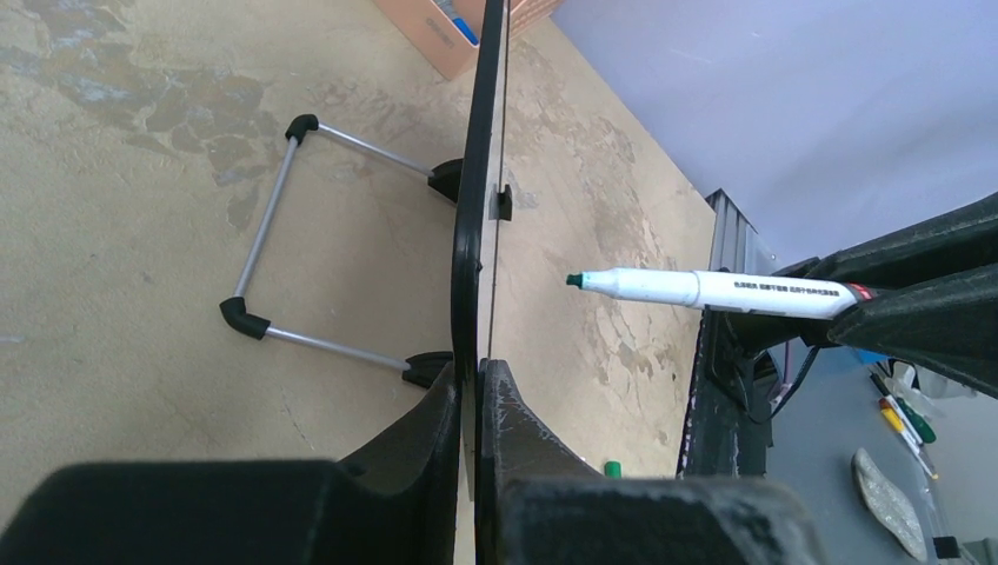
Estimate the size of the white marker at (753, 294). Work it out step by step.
True size ~ 7.7 cm
Opposite edges: (568, 278), (856, 303)
Apparent size = sqrt((856 - 568)**2 + (303 - 278)**2) = 289 px
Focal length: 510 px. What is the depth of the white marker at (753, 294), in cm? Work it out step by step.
Depth = focal length * true size / apparent size = 510 * 7.7 / 289 = 13.6 cm
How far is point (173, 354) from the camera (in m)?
0.230
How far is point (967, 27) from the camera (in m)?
0.579
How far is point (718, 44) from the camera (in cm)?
67.6
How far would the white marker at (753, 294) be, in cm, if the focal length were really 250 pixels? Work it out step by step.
Depth = focal length * true size / apparent size = 250 * 7.7 / 289 = 6.7 cm
